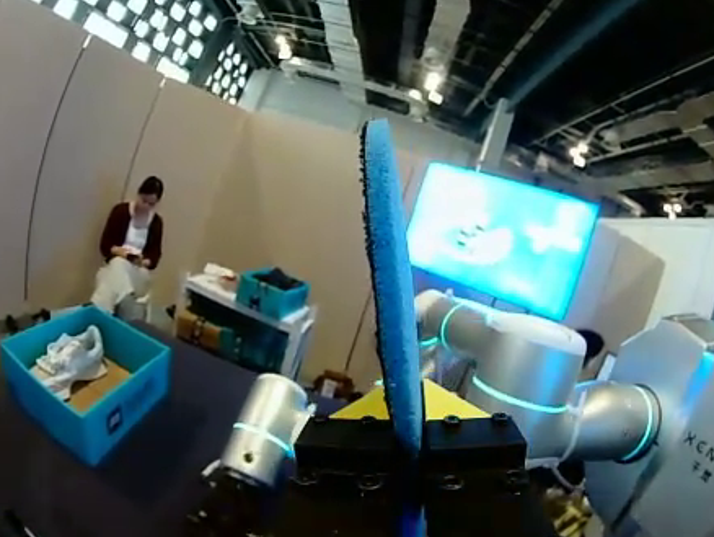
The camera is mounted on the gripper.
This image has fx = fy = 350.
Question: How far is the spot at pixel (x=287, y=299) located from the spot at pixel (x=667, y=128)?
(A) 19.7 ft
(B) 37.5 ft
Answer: A

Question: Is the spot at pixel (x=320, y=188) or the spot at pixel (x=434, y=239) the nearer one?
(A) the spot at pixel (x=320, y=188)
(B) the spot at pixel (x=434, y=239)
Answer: B

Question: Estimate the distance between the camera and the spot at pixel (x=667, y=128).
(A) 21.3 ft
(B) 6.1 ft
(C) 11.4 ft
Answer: C

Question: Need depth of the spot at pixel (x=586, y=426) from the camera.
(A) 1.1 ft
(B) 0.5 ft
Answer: A

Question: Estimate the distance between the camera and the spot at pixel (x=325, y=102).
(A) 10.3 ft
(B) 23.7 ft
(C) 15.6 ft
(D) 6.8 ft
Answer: B

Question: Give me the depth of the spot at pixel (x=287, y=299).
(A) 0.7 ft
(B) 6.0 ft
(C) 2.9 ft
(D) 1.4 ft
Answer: B

